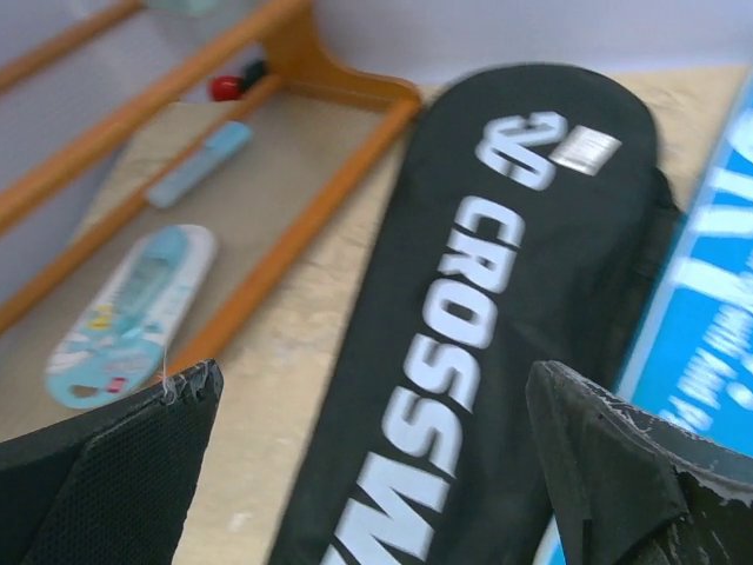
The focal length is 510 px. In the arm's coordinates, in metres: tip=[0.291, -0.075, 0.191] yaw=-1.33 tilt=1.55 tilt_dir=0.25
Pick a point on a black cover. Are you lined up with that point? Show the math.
Black cover: pixel (419, 491)
Going straight down, the gripper lands at: (424, 529)
Offset right in the image ≈ -0.002 m
Offset up in the image ≈ 0.020 m
Image right, in the arm's axes = (cos(yaw), sin(yaw)) = (cos(-1.33), sin(-1.33)) = (0.238, -0.971)
Image up, in the arm's axes = (-sin(yaw), cos(yaw)) = (0.971, 0.238)
Move = offset right · image right + offset up · image up = -0.002 · (0.238, -0.971) + 0.020 · (0.971, 0.238) = (0.019, 0.007) m
Target = tip + move = (0.291, -0.075) + (0.019, 0.007) = (0.310, -0.068) m
Distance to move = √(0.019² + 0.007²) = 0.02025 m
Lined up (within 0.02 m)? 0.02025 ≥ 0.02, so no
